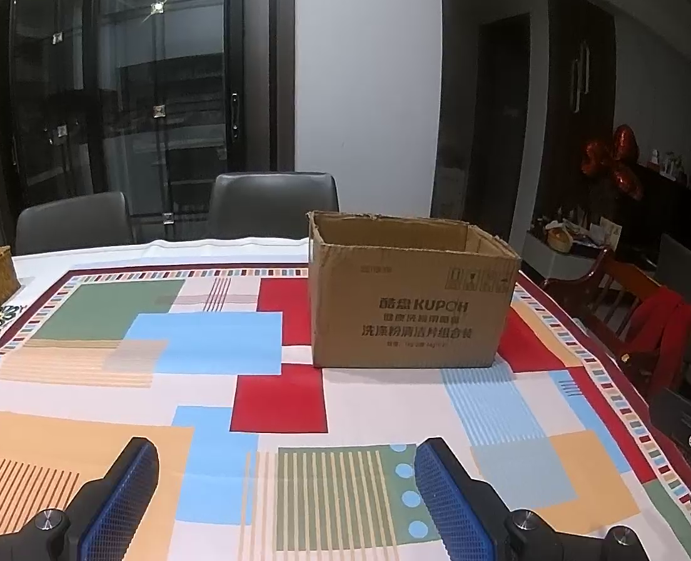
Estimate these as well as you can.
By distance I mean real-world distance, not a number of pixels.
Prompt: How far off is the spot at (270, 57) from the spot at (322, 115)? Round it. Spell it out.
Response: thirty-four centimetres

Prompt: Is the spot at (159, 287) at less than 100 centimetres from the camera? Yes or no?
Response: yes

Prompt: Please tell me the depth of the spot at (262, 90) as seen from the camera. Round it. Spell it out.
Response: one hundred forty-five centimetres

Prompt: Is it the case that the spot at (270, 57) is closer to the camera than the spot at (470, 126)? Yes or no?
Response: yes

